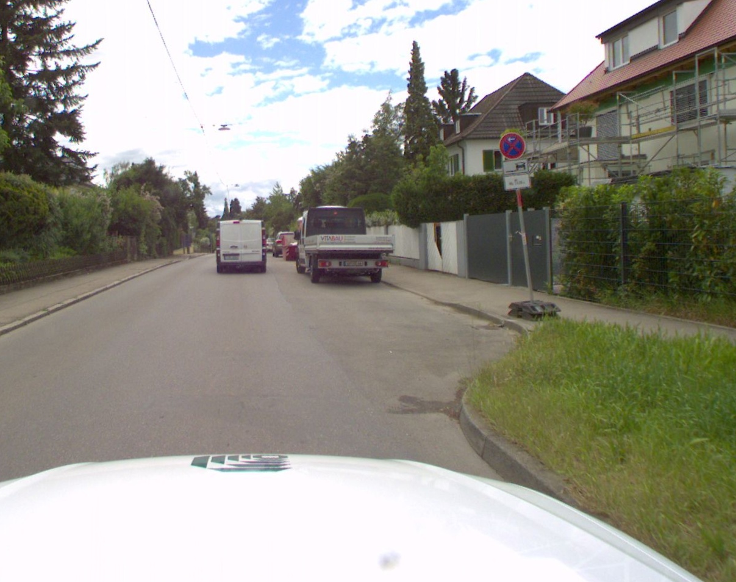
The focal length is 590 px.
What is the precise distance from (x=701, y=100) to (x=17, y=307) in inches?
924

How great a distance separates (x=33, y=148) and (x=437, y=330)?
22645 millimetres

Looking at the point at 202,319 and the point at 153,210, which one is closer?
the point at 202,319

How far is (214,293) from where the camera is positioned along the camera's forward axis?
13.6 metres

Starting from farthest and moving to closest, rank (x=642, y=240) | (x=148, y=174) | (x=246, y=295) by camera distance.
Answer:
1. (x=148, y=174)
2. (x=246, y=295)
3. (x=642, y=240)

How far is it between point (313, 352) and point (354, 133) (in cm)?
2848

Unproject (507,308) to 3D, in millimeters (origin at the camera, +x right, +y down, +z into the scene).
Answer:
(2164, 238, 10802)

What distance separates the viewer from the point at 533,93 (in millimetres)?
40075

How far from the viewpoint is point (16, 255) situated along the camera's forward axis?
47.8 feet

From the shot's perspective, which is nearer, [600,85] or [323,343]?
[323,343]

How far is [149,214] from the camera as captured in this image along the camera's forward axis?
1311 inches

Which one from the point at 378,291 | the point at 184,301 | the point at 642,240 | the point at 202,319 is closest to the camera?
the point at 202,319

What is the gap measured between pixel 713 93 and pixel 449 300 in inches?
631

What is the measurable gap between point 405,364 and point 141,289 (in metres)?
10.4

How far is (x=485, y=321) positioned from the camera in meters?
10.4

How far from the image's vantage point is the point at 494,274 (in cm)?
1521

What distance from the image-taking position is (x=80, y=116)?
24674 mm

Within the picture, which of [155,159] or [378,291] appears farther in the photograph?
[155,159]

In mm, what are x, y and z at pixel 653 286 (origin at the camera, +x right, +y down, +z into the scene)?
(3979, -133, 9922)

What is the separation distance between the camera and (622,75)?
26.6m

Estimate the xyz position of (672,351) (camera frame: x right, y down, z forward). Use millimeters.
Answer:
(2062, 385, 4903)

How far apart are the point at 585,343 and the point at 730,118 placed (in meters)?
18.4

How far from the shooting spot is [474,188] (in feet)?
66.0
